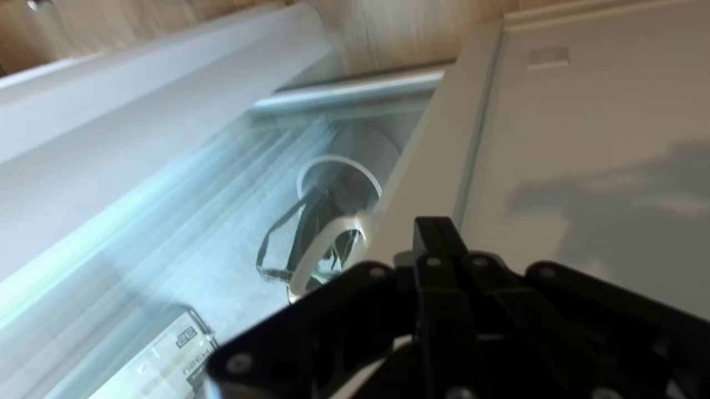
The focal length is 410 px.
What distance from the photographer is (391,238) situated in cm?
41.4

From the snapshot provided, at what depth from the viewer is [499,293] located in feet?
0.341

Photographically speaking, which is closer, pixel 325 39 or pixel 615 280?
pixel 615 280

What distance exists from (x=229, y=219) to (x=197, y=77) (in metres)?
0.587

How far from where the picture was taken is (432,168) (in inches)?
20.00

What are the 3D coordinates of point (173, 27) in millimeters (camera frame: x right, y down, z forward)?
(-703, -665, 1556)

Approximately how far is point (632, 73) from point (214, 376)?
29.49 inches

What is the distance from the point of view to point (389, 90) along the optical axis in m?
1.291

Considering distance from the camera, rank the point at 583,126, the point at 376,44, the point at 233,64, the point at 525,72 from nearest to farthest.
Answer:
1. the point at 583,126
2. the point at 525,72
3. the point at 233,64
4. the point at 376,44

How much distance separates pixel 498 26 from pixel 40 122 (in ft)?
3.349

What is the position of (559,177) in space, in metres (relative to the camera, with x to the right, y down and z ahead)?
(0.219, -0.026, 0.441)

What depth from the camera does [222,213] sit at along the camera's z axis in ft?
4.389

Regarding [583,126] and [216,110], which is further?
[216,110]

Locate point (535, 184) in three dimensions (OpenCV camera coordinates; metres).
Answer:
(0.193, -0.018, 0.443)

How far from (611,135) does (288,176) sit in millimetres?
1085

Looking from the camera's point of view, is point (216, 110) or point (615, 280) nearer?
point (615, 280)

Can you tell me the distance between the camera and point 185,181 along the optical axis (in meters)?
1.425

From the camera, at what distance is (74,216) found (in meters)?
0.586

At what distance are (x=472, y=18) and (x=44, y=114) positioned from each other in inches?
42.31

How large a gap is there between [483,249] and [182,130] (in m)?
0.615

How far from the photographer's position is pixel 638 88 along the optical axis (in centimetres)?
58.0

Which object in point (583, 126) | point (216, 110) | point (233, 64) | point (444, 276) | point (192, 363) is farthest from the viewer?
point (192, 363)

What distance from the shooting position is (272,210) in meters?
1.339
